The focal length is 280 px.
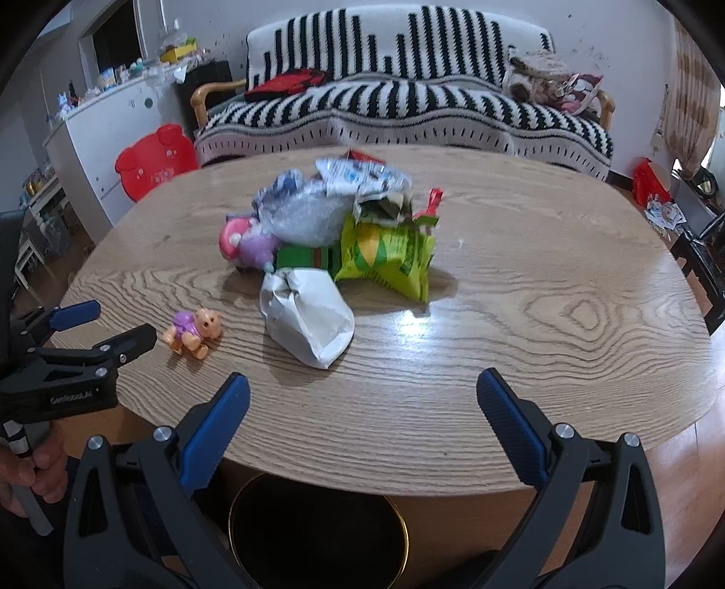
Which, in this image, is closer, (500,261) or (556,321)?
(556,321)

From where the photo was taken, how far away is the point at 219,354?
0.741 ft

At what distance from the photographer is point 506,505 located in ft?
1.380

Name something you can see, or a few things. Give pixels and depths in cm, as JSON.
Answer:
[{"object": "small purple-and-orange toy puppy", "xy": [191, 333], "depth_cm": 21.5}]

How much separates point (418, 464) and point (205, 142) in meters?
1.200

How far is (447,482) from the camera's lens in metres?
0.149

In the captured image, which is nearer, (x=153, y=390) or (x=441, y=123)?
(x=153, y=390)

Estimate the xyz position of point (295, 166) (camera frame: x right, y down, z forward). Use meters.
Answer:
(-0.126, -0.242, 0.461)

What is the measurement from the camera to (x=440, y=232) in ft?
0.997

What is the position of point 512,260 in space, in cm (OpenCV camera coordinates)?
(16.0, -4.0, 26.9)

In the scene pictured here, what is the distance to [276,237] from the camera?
25.2cm

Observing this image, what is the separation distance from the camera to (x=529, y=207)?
1.089ft

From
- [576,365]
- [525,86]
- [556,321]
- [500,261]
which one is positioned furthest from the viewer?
[525,86]

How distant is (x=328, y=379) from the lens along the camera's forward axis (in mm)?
206

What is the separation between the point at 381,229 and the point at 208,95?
129.1 centimetres

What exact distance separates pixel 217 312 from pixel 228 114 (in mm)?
1012

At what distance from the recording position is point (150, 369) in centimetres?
21.7

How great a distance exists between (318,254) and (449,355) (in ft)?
0.469
